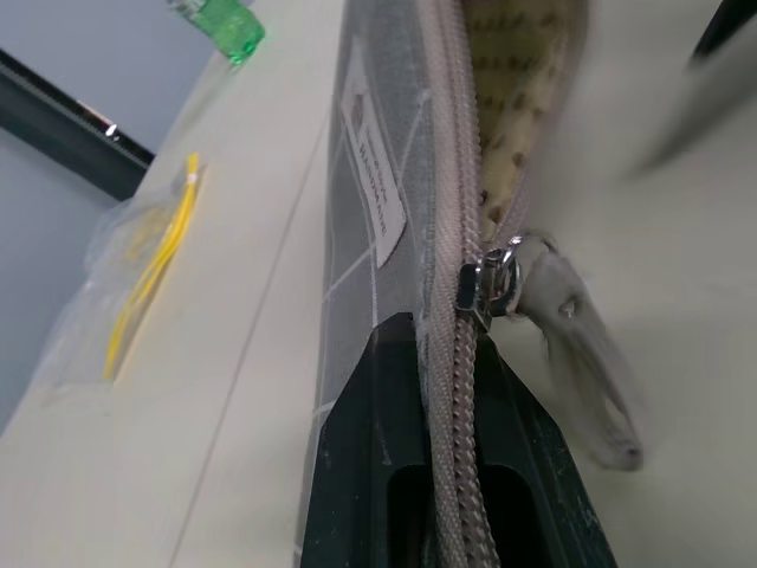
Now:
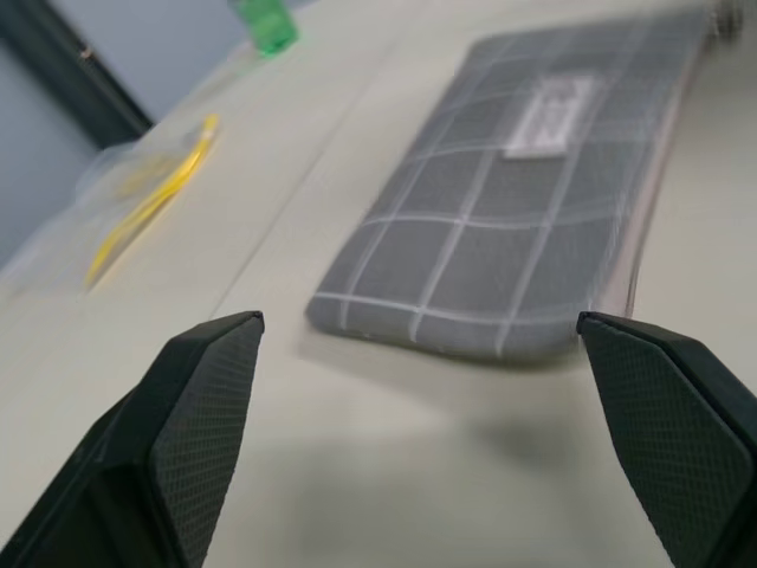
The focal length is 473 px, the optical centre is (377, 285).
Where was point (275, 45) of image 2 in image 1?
[243, 49]
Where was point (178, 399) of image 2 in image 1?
on the gripper
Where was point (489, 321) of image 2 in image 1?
hidden
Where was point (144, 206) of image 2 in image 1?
[146, 276]
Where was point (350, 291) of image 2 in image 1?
hidden
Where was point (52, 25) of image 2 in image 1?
[27, 89]
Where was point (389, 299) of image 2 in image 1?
hidden
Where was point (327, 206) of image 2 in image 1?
[316, 267]
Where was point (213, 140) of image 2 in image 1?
[199, 182]
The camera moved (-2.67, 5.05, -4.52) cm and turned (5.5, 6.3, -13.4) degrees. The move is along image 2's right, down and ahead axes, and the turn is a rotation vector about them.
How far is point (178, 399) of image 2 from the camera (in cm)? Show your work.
Match in image 1: it moves with the camera, so can't triangulate
Estimated depth ≈ 6.3 cm
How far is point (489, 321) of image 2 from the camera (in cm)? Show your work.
Match in image 1: hidden, so can't triangulate
Estimated depth ≈ 15.3 cm
